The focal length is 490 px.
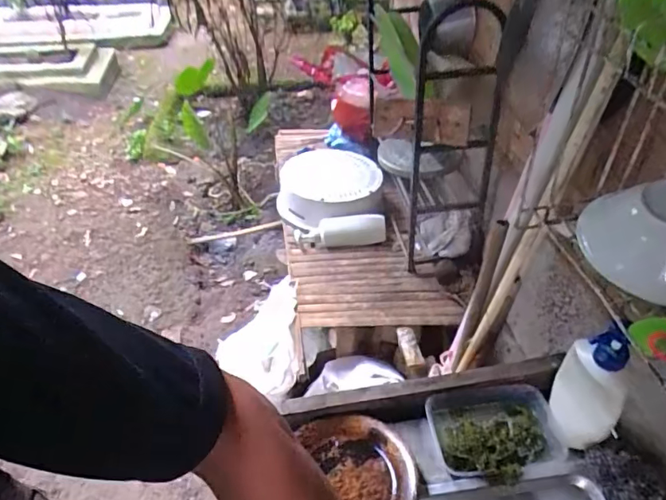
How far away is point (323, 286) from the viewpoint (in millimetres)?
1220

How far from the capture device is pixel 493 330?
0.864 meters

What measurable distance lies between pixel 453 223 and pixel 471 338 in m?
0.448

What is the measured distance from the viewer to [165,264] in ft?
7.412

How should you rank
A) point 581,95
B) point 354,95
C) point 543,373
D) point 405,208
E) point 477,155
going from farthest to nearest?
point 354,95 > point 405,208 > point 477,155 > point 543,373 > point 581,95

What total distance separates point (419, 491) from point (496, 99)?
30.06 inches

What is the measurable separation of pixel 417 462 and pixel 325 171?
951 millimetres

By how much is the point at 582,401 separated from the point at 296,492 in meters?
0.465

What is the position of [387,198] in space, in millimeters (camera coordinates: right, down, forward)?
(157, -149, 1421)

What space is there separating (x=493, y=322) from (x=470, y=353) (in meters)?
0.079

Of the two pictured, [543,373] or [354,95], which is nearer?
[543,373]

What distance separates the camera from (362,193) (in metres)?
1.391

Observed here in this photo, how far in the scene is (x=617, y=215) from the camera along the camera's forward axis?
0.529 metres

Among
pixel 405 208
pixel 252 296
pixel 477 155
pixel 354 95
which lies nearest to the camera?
pixel 477 155

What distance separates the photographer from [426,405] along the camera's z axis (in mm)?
720

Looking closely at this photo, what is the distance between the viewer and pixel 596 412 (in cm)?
61.3

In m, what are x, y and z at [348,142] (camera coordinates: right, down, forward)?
(0.050, -0.360, 1.646)

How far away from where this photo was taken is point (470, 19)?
1121mm

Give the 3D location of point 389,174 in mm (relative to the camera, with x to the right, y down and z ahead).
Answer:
(156, -209, 1359)

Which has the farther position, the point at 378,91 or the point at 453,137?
the point at 378,91

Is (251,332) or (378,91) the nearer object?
(251,332)

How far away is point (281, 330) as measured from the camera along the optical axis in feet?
3.727

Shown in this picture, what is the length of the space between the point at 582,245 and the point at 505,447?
0.931 ft
